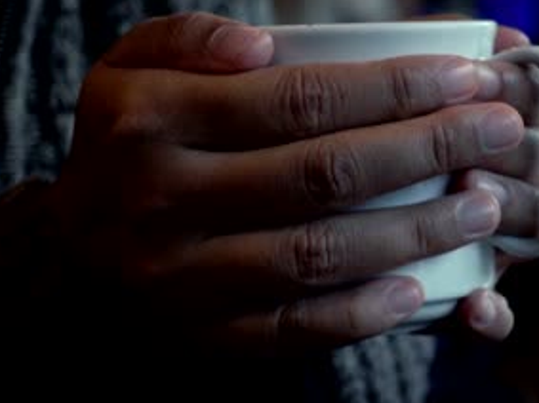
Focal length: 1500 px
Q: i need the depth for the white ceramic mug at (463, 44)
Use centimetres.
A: 43.5 cm
